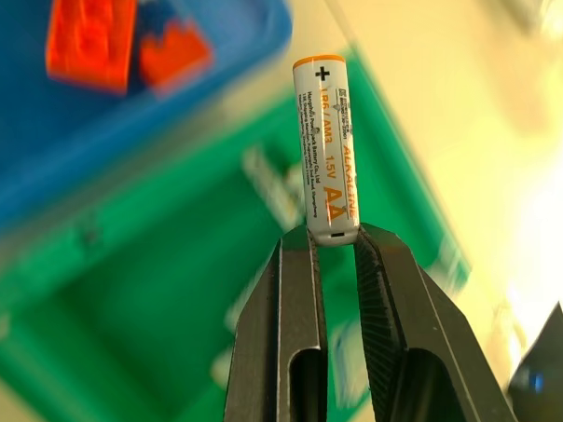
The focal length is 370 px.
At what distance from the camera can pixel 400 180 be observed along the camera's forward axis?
6.78 inches

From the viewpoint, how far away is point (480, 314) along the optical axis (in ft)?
0.960

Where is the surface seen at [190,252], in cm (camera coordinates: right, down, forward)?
(-4.7, 2.2, 19.0)

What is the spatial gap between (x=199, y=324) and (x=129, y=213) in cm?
9.6

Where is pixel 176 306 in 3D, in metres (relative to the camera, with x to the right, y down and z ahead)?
(-0.054, 0.050, 0.188)

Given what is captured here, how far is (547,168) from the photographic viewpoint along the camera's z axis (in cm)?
35.7

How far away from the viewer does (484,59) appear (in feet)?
1.045

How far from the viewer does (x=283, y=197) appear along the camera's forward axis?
199mm

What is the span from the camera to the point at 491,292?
30.1 cm

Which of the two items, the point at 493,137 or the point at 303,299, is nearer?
the point at 303,299

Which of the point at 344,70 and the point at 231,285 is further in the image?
the point at 231,285

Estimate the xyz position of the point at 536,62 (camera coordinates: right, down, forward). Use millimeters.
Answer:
(249, -145, 357)

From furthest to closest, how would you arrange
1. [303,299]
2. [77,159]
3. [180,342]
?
[180,342] > [77,159] > [303,299]

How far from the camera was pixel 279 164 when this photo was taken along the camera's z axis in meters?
0.196

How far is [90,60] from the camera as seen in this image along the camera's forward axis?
6.07 inches

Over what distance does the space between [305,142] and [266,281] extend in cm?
4.0

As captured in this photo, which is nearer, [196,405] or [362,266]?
[362,266]

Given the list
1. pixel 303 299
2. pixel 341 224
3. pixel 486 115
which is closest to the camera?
pixel 303 299

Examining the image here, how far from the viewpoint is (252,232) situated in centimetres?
20.5

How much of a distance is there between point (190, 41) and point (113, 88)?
0.042 metres

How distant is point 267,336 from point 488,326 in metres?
0.302

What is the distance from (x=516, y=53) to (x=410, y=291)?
1.230 feet
